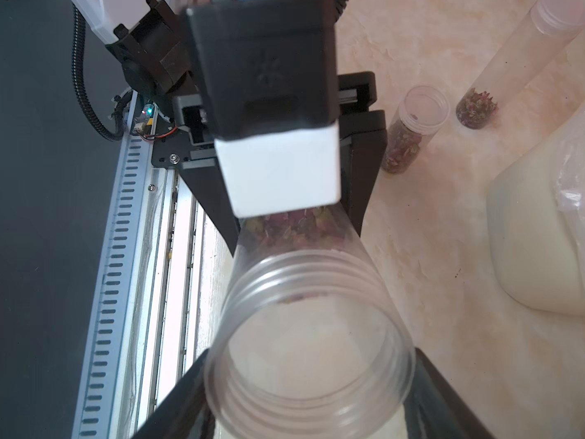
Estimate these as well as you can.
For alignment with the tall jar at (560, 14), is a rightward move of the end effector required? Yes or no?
Yes.
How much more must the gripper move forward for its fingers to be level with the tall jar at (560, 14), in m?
0.279
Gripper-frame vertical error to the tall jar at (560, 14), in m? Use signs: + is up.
0.127
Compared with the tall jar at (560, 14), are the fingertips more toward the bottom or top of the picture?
Bottom.
